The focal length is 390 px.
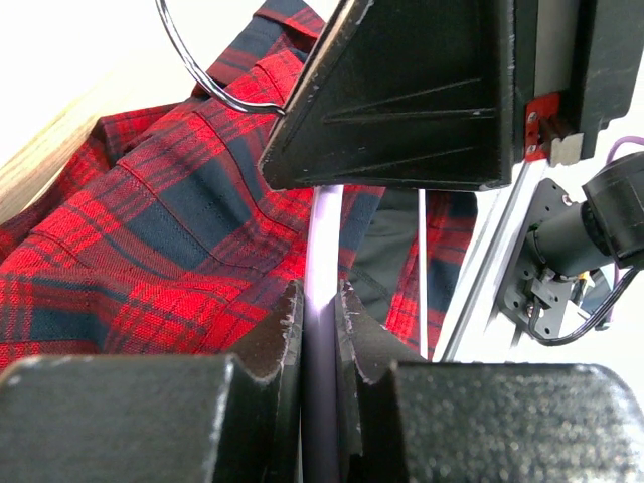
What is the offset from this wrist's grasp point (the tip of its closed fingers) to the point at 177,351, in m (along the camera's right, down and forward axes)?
(-0.056, 0.028, 0.011)

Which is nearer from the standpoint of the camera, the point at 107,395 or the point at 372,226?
the point at 107,395

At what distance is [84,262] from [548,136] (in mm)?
187

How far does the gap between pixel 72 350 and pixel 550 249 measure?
1.314 ft

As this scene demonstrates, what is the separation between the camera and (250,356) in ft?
0.267

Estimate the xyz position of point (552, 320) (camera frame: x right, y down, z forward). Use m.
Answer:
(0.220, 0.079, 0.379)

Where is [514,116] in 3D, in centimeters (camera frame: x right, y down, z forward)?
(5.5, -3.5, 11.3)

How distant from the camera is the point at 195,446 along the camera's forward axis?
0.034 m

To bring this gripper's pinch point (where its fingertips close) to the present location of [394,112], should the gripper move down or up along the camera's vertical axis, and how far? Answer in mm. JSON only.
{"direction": "up", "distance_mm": 55}

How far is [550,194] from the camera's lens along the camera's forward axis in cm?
46.5

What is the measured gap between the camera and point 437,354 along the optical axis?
0.333m

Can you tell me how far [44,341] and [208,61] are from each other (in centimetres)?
26.4

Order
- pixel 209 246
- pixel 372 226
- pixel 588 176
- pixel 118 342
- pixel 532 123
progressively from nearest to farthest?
pixel 532 123 → pixel 118 342 → pixel 209 246 → pixel 372 226 → pixel 588 176

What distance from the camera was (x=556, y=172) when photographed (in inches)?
19.83

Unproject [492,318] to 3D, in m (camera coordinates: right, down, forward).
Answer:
(0.157, 0.074, 0.368)

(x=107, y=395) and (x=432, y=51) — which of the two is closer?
(x=107, y=395)

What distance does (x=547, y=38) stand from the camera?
9.8 cm

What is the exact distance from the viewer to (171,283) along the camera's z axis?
19.2cm

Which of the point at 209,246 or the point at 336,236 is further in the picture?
the point at 209,246

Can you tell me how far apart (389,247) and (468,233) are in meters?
0.061

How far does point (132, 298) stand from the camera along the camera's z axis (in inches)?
6.54

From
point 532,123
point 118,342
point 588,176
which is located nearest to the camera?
point 532,123

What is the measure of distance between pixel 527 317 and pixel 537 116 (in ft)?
1.018

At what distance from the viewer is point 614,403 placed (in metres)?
0.034

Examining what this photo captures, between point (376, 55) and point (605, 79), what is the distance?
0.186 ft

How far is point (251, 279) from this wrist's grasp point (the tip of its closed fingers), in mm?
86

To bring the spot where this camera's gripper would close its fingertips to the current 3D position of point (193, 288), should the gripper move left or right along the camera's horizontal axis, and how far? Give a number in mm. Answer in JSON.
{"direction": "left", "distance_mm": 59}
